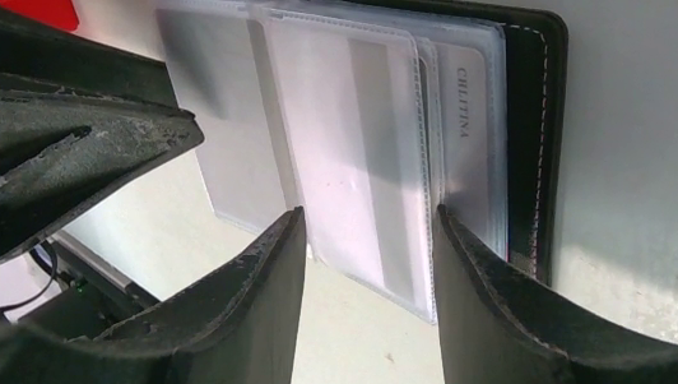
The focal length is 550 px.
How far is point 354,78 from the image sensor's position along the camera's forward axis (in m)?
0.147

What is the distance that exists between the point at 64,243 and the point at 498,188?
19.54 inches

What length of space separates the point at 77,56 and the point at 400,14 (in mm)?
127

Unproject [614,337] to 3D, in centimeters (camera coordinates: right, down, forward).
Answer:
(3.5, 1.8, 6.8)

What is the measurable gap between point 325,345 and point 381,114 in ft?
0.492

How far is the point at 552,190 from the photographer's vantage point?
126mm

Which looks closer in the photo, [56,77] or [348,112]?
[348,112]

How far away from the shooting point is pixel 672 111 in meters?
0.102

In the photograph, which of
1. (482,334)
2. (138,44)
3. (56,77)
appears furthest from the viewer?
(138,44)

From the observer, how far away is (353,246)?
0.185 metres

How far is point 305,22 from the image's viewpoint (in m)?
0.148

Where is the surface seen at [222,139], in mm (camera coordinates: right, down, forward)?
(-44, -20, 211)

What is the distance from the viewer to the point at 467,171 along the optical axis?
135mm

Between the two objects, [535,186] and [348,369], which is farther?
[348,369]

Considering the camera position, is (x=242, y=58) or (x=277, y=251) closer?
(x=277, y=251)

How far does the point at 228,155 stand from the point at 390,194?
3.13 inches

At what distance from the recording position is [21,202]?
0.186 metres

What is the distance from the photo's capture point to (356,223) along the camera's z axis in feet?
0.584

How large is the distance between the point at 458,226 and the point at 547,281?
3.5 cm

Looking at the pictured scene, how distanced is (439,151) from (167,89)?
12.3cm

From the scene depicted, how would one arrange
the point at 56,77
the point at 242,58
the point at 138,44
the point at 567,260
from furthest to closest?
the point at 138,44, the point at 56,77, the point at 242,58, the point at 567,260

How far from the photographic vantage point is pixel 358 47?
140 millimetres

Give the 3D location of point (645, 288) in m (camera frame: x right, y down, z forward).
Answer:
(0.073, 0.023, 0.126)
